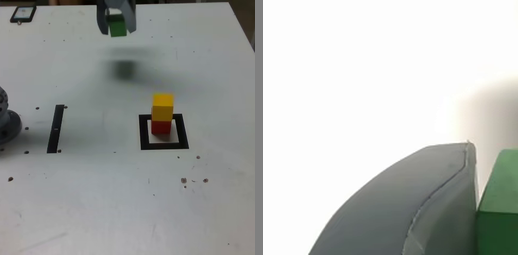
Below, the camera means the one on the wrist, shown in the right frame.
The camera sees the spot at pixel x=274, y=70 at a depth of ten inches.
The extra depth of the spot at pixel x=336, y=202 over the spot at pixel x=490, y=62 is two inches.
Measured from the camera, the spot at pixel x=395, y=129 is ten inches away.
Taking depth into account, the spot at pixel x=490, y=62 and the spot at pixel x=336, y=202 are five inches apart.
Seen from the camera, the spot at pixel x=356, y=136 lies at a depth of ten inches.
The spot at pixel x=388, y=56 is at a depth of nine inches.
